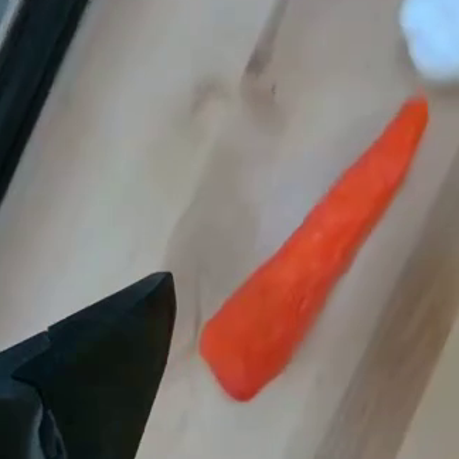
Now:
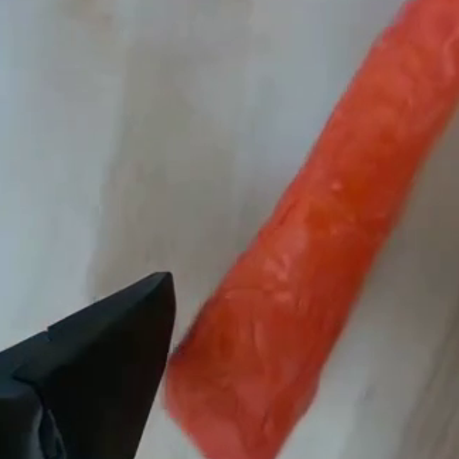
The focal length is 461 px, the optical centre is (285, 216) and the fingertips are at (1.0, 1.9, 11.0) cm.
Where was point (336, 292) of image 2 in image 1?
[309, 299]
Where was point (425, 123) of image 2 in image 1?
[367, 213]
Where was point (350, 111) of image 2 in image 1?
[326, 202]
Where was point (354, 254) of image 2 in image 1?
[321, 280]
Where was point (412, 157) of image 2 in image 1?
[358, 232]
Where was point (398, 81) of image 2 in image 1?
[354, 190]
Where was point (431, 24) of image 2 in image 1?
[373, 166]
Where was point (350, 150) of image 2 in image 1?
[324, 222]
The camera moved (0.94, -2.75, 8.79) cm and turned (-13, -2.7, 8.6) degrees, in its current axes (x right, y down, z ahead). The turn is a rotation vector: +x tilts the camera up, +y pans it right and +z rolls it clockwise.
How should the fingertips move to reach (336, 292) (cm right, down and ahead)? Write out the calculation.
In image 1: (309, 299)
Lens distortion: small
With the camera's turn undone = (309, 299) rotated by (13, 2.7, -8.6) degrees = (335, 188)
Disparity in y = 188 − 292 = -104 px
Pixels from centre = 188 − 216 = -28 px
Depth = (focal length × move down − pixels from centre × move ahead) ÷ disparity = (461 × (-2.75) − (-28) × 8.79) ÷ (-104) = (-1267.75 − (-246.12)) ÷ (-104) = -1021.63 ÷ (-104) = 9.8 cm
Right of the camera = (x − centre x) × depth ÷ focal length = (336 − 285) × 9.8 ÷ 461 = 1.1 cm
Down from the camera = (y − centre y) × depth ÷ focal length = (292 − 216) × 9.8 ÷ 461 = 1.6 cm
From the fingertips = (right, down, depth) − fingertips = (1.1, 1.6, 9.8) − (1.0, 1.9, 11.0) = (0.1, -0.3, -1.2) cm
Between the fingers? yes
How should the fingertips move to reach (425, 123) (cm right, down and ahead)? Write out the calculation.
In image 1: (367, 213)
Lens distortion: small
With the camera's turn undone = (367, 213) rotated by (13, 2.7, -8.6) degrees = (383, 92)
Disparity in x = 383 − 425 = -42 px
Pixels from centre = 383 − 285 = 98 px
Depth = (focal length × move right − pixels from centre × move ahead) ÷ disparity = (461 × 0.94 − 98 × 8.79) ÷ (-42) = (433.34 − 861.42) ÷ (-42) = -428.08 ÷ (-42) = 10.2 cm
Right of the camera = (x − centre x) × depth ÷ focal length = (425 − 285) × 10.2 ÷ 461 = 3.1 cm
Down from the camera = (y − centre y) × depth ÷ focal length = (123 − 216) × 10.2 ÷ 461 = -2.1 cm
From the fingertips = (right, down, depth) − fingertips = (3.1, -2.1, 10.2) − (1.0, 1.9, 11.0) = (2.1, -4.0, -0.8) cm
Between the fingers? no
